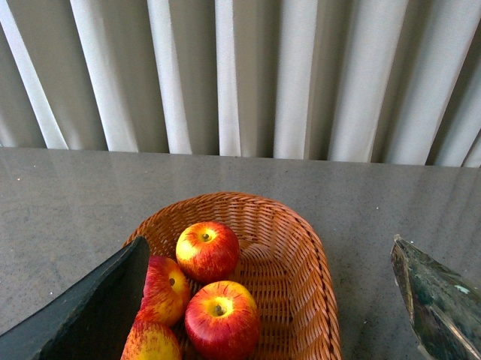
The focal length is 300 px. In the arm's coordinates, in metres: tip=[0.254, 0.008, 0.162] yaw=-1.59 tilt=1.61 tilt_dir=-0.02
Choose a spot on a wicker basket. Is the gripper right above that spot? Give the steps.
Wicker basket: pixel (282, 269)
Where the gripper would land: below the picture
Offset right in the picture: about 0.052 m
Offset up in the picture: about 0.208 m
Picture right, in the arm's axes = (cos(yaw), sin(yaw)) = (cos(-1.59), sin(-1.59)) = (-0.019, -1.000)
Picture up, in the arm's axes = (-sin(yaw), cos(yaw)) = (1.000, -0.019)
Move = offset right * picture right + offset up * picture up = 0.052 * (-0.019, -1.000) + 0.208 * (1.000, -0.019) = (0.207, -0.056) m
New position = tip + move = (0.254, 0.008) + (0.207, -0.056) = (0.461, -0.048) m
Distance to move = sqrt(0.207^2 + (-0.056)^2) = 0.214 m
Lined up (within 0.02 m)? 0.214 >= 0.02, so no
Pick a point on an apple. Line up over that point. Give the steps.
Apple: pixel (222, 319)
Where the gripper would land: below the picture
Offset right in the picture: about -0.019 m
Offset up in the picture: about 0.094 m
Picture right, in the arm's axes = (cos(yaw), sin(yaw)) = (cos(-1.59), sin(-1.59)) = (-0.019, -1.000)
Picture up, in the arm's axes = (-sin(yaw), cos(yaw)) = (1.000, -0.019)
Move = offset right * picture right + offset up * picture up = -0.019 * (-0.019, -1.000) + 0.094 * (1.000, -0.019) = (0.094, 0.017) m
New position = tip + move = (0.254, 0.008) + (0.094, 0.017) = (0.348, 0.025) m
Distance to move = sqrt(0.094^2 + 0.017^2) = 0.096 m
Lined up already (within 0.02 m)? 0.096 >= 0.02, so no
